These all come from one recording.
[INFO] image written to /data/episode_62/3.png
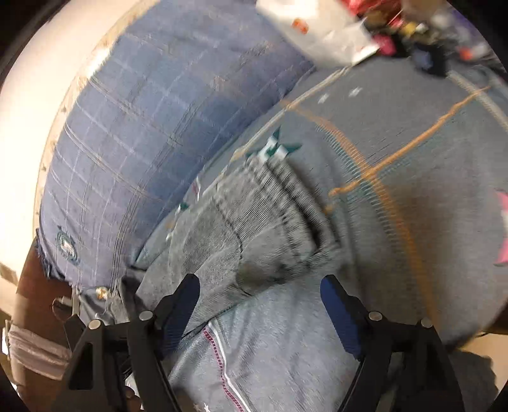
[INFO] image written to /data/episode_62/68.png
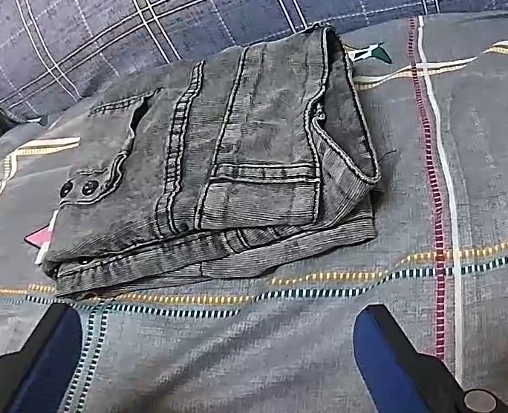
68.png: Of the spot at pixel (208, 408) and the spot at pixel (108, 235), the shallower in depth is the spot at pixel (208, 408).
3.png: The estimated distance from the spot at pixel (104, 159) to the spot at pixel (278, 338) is 51.6 centimetres.
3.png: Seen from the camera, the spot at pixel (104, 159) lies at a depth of 35.8 centimetres.
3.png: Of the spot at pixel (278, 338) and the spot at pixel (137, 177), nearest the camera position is the spot at pixel (278, 338).
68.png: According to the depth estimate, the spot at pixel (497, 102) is 31.5 centimetres from the camera.
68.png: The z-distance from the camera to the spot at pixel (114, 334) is 27.1 centimetres.
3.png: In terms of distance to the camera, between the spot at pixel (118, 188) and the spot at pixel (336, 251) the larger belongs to the spot at pixel (118, 188).
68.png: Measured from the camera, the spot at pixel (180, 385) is 23.7 centimetres away.
